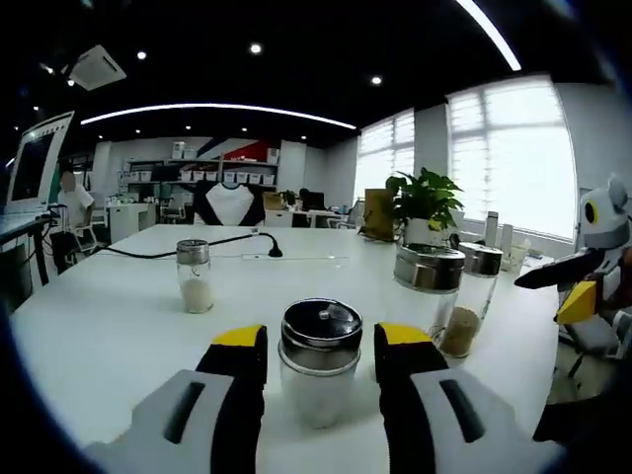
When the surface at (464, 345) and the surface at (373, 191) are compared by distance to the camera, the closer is the surface at (464, 345).
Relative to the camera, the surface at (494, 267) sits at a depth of 0.15m.
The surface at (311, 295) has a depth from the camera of 0.32m.
